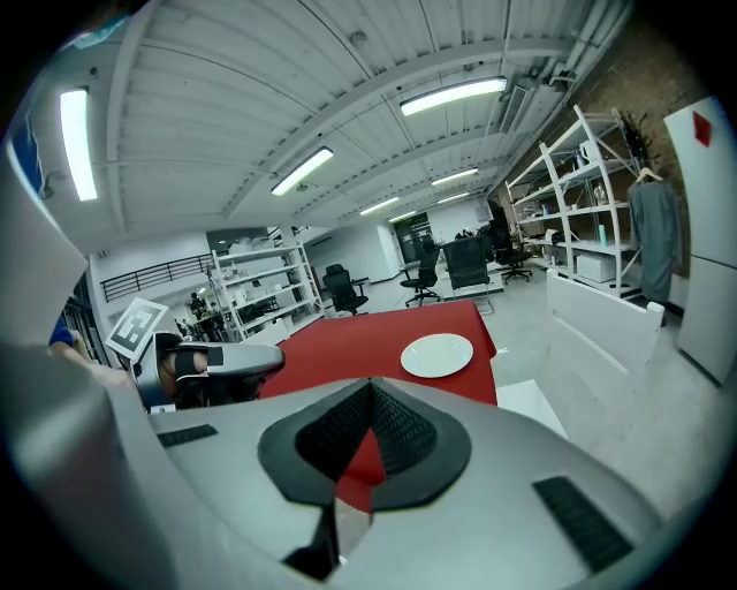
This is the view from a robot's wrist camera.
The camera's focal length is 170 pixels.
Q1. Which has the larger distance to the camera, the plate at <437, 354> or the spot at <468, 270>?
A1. the spot at <468, 270>

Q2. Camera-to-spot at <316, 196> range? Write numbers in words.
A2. three hundred ninety-one centimetres

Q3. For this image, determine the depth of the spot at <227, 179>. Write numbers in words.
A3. one hundred ninety-seven centimetres

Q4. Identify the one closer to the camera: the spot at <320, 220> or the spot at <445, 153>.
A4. the spot at <445, 153>

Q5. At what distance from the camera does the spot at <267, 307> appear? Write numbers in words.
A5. four hundred seventy-two centimetres

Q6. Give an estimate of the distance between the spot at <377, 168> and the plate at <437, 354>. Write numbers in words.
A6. four hundred nine centimetres

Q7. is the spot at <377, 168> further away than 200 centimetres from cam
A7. yes

